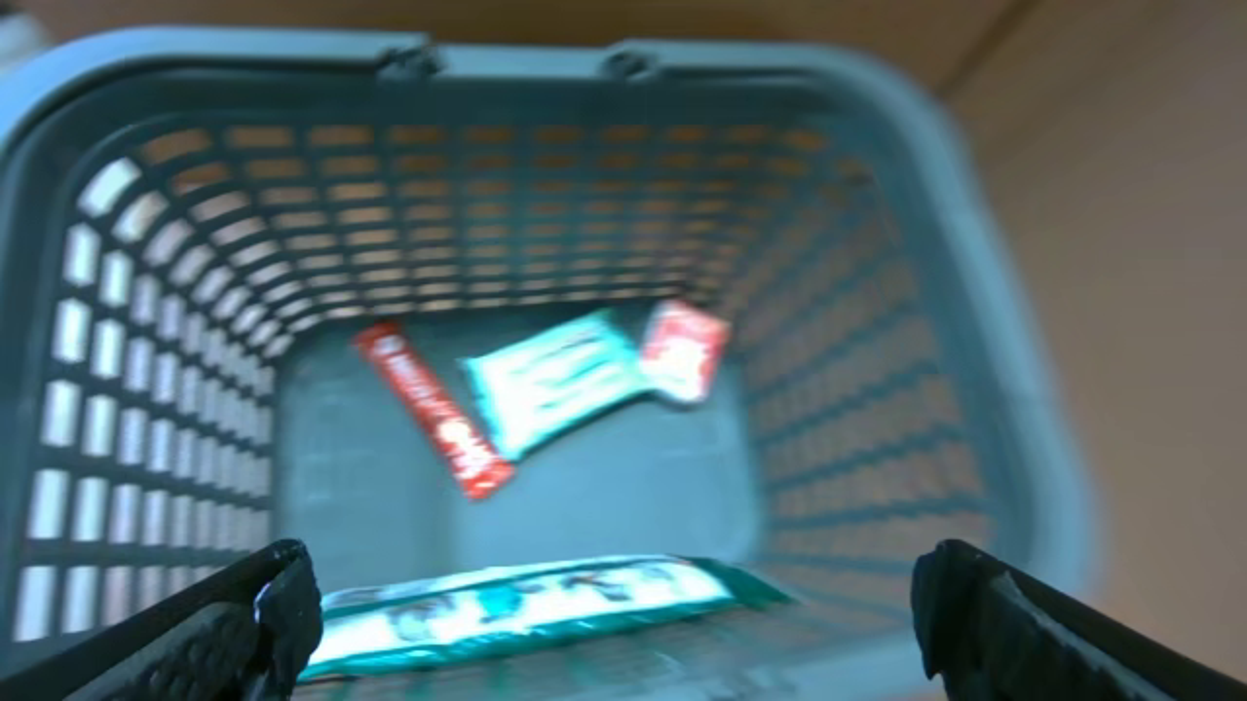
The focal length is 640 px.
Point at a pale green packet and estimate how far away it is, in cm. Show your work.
Position in the image: (560, 376)
Edges: (482, 412), (637, 352)
Span in the image = sqrt((637 - 482)^2 + (412 - 352)^2) = 166 px
Real span ≈ 12.6 cm
Distance = focal length * real span / span in the image = 640 * 12.6 / 166 = 48.6 cm
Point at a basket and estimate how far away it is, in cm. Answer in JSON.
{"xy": [275, 185], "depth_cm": 33.1}
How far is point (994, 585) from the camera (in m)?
0.081
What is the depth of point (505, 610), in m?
0.339
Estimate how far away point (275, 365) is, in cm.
45.1
